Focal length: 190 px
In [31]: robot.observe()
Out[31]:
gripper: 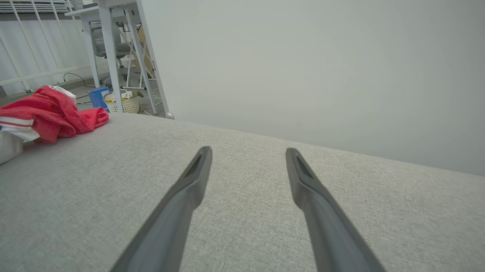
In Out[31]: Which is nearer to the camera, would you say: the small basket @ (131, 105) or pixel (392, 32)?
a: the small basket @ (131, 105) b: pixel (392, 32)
b
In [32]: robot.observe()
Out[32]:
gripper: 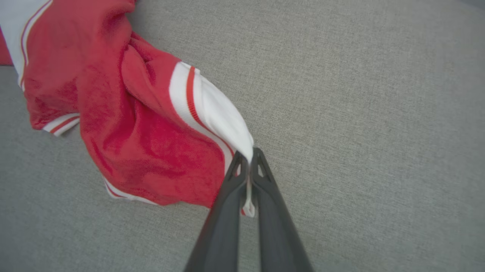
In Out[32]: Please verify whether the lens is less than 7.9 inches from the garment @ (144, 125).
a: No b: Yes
b
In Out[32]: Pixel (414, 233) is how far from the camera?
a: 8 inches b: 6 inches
b
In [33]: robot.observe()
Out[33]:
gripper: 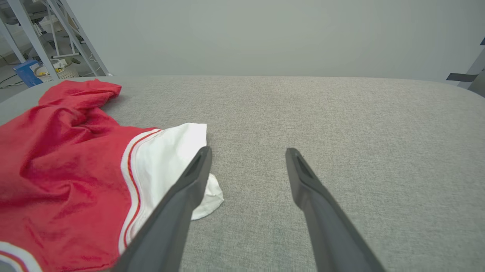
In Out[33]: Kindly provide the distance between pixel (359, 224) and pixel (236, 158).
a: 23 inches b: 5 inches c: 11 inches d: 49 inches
b
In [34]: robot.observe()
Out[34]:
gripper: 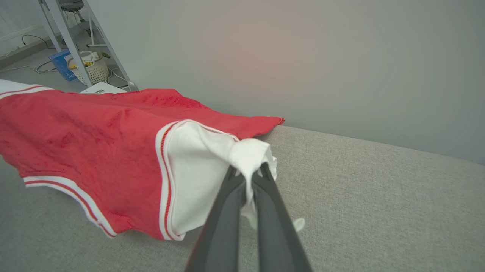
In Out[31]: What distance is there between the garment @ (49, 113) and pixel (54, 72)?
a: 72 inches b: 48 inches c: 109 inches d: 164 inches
c
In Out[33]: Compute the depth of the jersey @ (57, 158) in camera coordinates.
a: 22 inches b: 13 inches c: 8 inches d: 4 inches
c
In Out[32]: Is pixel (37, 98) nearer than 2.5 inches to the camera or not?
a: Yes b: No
b
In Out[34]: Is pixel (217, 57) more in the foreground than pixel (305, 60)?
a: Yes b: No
b
